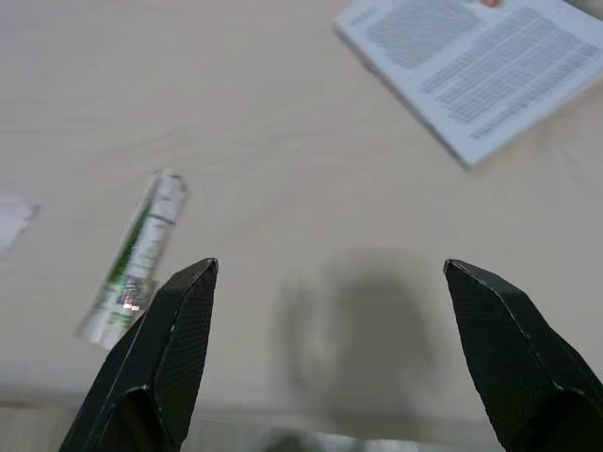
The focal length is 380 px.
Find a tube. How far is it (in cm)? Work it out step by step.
Position in the image: (138, 254)
Edges: (98, 344), (181, 177)
Size in pixels = sqrt((181 - 98)**2 + (344 - 177)**2) = 186 px
Real size ~ 14.3 cm
Depth = focal length * real size / size in pixels = 380 * 14.3 / 186 = 29.2 cm
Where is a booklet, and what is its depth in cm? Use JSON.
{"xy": [481, 66], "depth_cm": 29.9}
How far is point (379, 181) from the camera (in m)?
0.294
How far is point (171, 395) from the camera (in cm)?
7.2
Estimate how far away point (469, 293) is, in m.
0.097
